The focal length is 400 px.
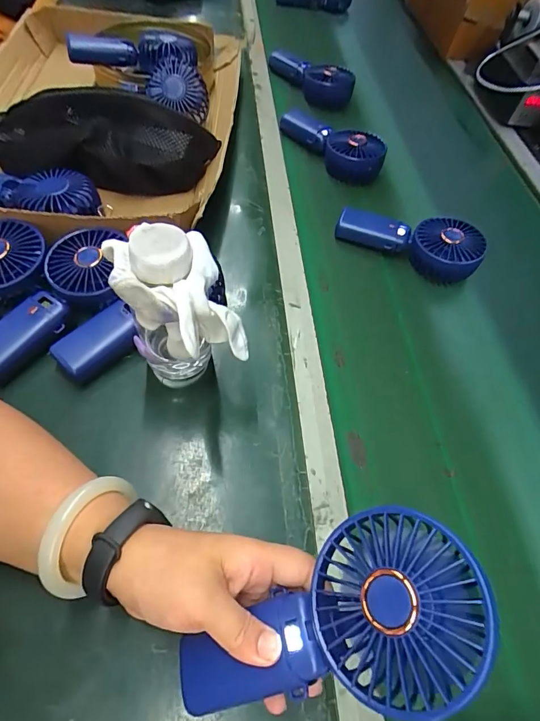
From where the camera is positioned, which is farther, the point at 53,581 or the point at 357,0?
the point at 357,0

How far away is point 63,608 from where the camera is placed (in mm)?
286

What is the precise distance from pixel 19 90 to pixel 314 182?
0.501 m

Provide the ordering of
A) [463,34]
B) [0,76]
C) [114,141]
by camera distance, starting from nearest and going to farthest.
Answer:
[114,141]
[0,76]
[463,34]

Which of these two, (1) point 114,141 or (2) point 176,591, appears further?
(1) point 114,141

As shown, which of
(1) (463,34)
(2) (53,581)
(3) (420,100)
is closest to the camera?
(2) (53,581)

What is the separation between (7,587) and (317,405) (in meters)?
0.285

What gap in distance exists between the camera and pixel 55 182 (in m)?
0.454

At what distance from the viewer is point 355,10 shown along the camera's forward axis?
1.061 meters

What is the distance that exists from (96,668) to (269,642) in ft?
0.455

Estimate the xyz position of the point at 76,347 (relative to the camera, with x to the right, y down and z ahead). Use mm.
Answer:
(-176, -12, 369)

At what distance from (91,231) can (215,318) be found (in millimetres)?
215

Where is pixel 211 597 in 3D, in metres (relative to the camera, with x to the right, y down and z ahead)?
(-0.031, 0.127, 0.216)

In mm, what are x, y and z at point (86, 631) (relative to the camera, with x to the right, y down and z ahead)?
(-127, 188, 281)

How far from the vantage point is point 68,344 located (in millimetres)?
369

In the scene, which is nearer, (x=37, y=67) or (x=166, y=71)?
(x=166, y=71)

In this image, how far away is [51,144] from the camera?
0.464 metres

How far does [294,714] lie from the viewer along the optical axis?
0.265 meters

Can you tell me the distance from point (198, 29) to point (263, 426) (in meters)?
0.641

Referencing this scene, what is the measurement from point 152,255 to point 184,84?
0.396 metres

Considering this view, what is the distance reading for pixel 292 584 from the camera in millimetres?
243

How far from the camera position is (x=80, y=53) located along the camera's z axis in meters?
0.546

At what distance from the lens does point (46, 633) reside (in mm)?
279
